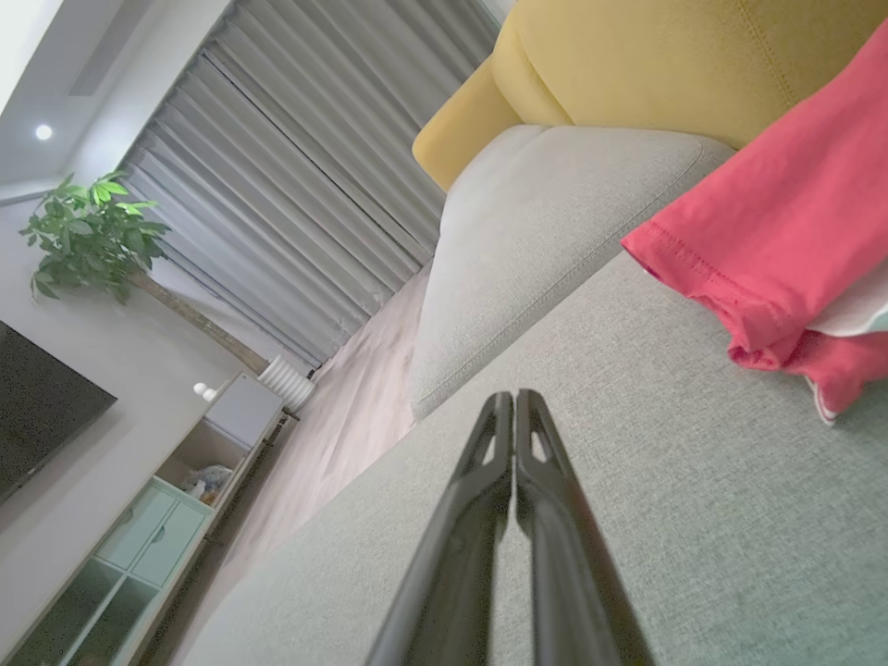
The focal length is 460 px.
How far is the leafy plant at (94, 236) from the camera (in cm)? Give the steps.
Real size ≈ 72.5 cm
Edges: (45, 295), (126, 200)
Apparent size = √((126 - 45)² + (295 - 200)²) = 125 px
Distance from the camera = focal length · real size / apparent size = 460 · 72.5 / 125 = 266.8 cm
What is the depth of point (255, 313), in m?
3.756
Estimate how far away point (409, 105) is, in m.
3.182
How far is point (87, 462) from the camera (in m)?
2.173
